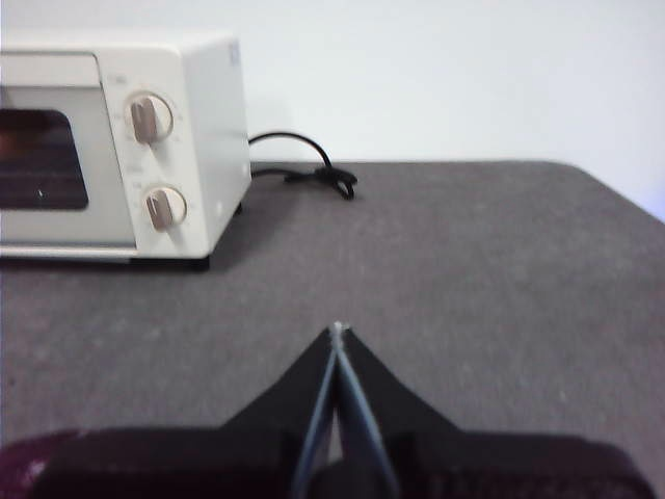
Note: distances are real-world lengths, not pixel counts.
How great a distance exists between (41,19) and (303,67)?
1.245 feet

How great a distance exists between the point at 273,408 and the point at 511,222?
0.54 m

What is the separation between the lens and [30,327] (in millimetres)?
372

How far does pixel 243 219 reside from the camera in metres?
0.57

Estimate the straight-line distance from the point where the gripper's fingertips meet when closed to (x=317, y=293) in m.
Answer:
0.29

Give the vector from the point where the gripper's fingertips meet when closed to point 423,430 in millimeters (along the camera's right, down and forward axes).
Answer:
(14, 5, -54)

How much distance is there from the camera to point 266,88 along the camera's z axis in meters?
0.73

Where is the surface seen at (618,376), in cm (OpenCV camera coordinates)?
(19.7, 9.1, 33.4)

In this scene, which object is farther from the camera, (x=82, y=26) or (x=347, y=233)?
(x=82, y=26)

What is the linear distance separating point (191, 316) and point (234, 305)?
0.04m

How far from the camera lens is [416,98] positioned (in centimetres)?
75.1

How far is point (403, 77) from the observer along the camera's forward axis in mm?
735

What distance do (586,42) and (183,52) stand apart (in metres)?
0.63

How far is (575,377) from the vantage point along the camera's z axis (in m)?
0.33

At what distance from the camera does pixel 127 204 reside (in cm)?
40.1

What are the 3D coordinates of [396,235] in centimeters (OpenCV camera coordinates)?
(6.4, -1.4, 53.7)

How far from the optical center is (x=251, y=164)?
2.550 ft

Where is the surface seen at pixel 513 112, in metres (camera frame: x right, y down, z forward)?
(0.281, -0.220, 0.764)

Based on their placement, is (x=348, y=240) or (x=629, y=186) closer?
(x=348, y=240)

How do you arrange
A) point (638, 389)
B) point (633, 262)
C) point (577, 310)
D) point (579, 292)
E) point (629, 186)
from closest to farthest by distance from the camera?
point (638, 389) < point (577, 310) < point (579, 292) < point (633, 262) < point (629, 186)

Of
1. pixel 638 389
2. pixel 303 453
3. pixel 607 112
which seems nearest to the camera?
pixel 303 453

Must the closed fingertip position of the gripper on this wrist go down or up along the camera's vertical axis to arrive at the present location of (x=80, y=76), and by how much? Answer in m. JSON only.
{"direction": "up", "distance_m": 0.154}

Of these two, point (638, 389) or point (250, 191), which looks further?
point (250, 191)

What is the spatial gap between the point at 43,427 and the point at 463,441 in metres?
0.31

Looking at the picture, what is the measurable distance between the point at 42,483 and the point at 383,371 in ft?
0.22

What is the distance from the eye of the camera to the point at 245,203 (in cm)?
61.6

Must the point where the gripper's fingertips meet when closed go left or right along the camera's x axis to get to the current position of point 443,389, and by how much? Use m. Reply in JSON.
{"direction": "right", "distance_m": 0.070}
